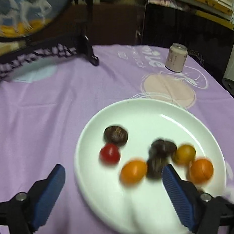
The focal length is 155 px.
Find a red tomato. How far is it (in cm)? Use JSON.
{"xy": [109, 154], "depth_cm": 22.1}
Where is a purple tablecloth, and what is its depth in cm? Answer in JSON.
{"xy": [11, 128], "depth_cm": 26.5}
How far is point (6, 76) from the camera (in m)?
0.370
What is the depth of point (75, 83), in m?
0.384
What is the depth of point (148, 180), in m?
0.224
